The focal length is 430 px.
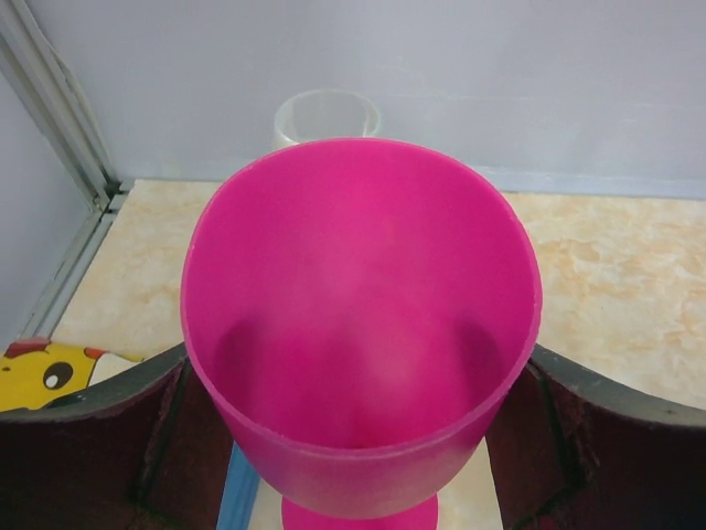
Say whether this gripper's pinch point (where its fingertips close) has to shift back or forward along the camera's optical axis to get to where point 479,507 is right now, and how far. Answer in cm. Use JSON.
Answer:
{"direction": "forward", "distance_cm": 12.3}

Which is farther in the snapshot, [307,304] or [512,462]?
[307,304]

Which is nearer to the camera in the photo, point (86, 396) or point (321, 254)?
point (86, 396)

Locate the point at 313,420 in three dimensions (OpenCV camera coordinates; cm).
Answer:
(-1.6, 5.4, 15.1)

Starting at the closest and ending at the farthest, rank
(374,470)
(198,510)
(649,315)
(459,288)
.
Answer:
1. (374,470)
2. (198,510)
3. (459,288)
4. (649,315)

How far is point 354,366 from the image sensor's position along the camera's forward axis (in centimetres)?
15.7

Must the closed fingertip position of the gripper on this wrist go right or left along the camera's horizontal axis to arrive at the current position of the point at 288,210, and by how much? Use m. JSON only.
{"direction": "left", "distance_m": 0.022}

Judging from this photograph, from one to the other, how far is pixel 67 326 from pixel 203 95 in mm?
247

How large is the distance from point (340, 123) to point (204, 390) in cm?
18.3

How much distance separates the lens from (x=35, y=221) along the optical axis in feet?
1.335

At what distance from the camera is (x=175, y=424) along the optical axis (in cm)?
8.6

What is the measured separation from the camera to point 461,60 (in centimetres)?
39.2

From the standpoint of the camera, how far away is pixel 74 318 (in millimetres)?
355

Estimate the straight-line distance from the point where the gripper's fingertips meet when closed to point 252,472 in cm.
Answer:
17.7

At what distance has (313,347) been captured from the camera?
152 mm

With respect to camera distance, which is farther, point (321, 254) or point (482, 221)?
point (321, 254)

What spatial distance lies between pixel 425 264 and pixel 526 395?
0.181ft

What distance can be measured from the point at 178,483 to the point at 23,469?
4.0 cm

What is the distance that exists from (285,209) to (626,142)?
45.6 cm

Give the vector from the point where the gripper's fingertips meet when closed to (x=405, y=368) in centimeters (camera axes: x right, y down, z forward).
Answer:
(1.6, 1.7, 0.5)

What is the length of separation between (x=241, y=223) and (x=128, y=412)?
59mm

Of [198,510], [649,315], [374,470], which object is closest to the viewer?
[374,470]

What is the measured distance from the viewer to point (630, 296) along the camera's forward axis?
0.378 meters

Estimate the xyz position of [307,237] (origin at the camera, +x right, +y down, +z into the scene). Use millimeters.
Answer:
(-16, -9, 135)

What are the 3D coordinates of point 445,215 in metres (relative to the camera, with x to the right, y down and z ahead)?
(0.025, -0.014, 0.124)

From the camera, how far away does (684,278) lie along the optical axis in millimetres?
391

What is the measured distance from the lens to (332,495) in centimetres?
8.9
